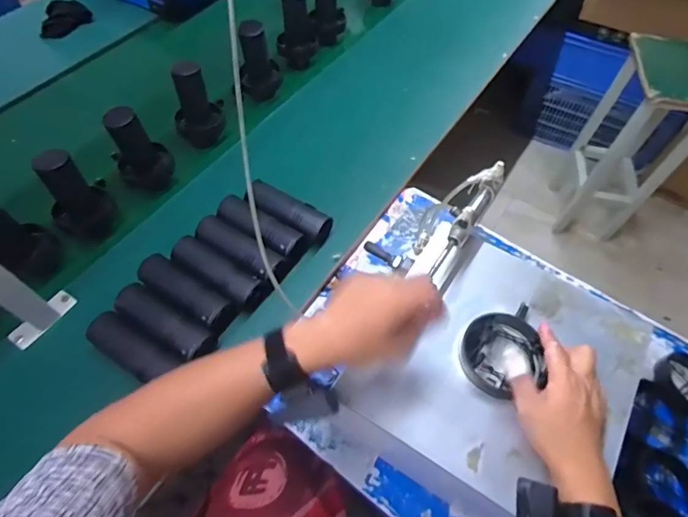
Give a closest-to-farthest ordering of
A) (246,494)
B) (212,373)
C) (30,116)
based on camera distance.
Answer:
(212,373) → (246,494) → (30,116)

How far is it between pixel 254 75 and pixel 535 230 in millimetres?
1275

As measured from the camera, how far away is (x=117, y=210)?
780 millimetres

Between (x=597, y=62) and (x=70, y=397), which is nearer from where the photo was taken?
(x=70, y=397)

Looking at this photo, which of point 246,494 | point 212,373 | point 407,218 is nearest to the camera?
point 212,373

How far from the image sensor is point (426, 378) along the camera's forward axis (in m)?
0.517

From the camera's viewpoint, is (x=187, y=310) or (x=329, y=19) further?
(x=329, y=19)

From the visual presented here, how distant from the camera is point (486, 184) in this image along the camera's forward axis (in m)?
0.593

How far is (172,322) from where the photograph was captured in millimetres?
647

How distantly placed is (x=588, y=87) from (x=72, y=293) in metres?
1.922

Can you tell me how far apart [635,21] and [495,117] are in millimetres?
588

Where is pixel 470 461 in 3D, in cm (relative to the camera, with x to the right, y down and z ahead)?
(13.5, 21.7, 46.6)

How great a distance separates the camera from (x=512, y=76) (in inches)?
71.62

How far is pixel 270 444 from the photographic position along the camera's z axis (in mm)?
698

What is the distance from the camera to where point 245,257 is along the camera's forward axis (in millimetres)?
705

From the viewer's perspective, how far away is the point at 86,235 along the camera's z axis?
0.769 metres

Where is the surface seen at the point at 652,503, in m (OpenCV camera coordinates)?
(0.381, 0.303, 0.539)

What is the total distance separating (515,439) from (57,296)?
70.7 centimetres

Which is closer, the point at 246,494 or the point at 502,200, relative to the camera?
the point at 246,494

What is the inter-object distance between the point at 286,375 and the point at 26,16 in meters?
1.401

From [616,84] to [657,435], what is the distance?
4.077ft

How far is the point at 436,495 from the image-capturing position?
59.2cm

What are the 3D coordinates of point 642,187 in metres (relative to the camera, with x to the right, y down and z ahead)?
(1.023, -0.245, 1.495)
